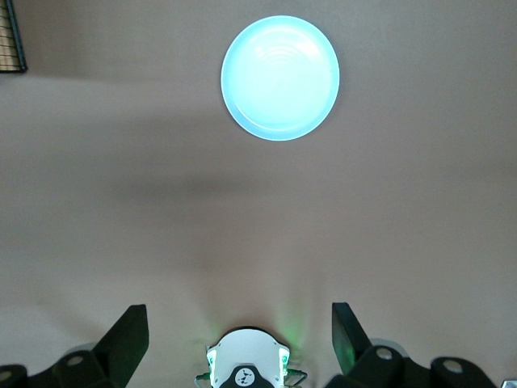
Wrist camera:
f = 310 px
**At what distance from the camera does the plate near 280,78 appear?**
496 mm.

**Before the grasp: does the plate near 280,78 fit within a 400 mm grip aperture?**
Yep.

